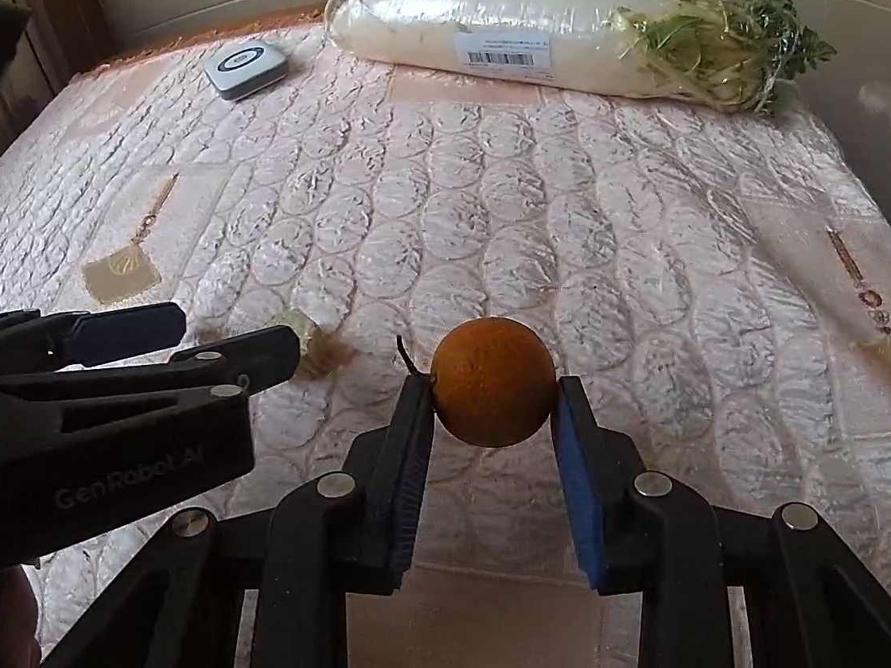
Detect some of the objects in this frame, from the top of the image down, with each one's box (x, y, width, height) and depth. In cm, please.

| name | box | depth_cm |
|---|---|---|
| gray square device | [204, 41, 84, 59] | 33.6 |
| small beige object | [83, 173, 95, 132] | 22.1 |

